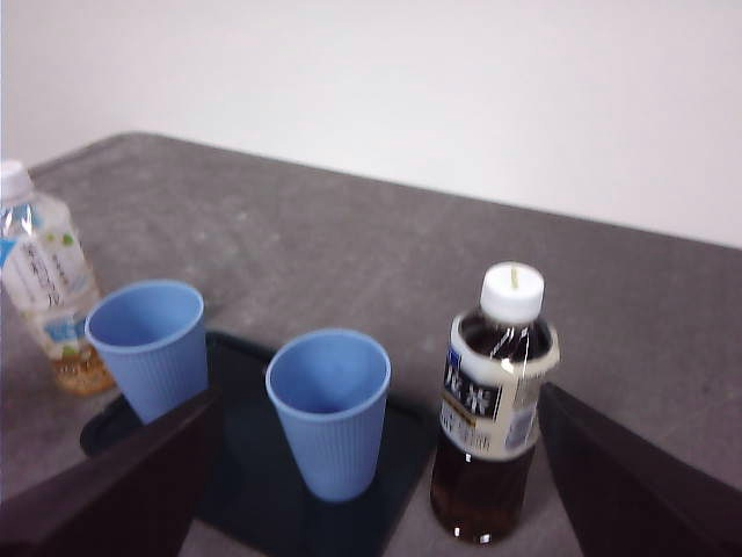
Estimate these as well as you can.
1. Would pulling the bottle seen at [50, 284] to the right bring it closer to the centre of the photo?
Yes
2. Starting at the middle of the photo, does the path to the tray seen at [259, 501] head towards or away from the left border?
Towards
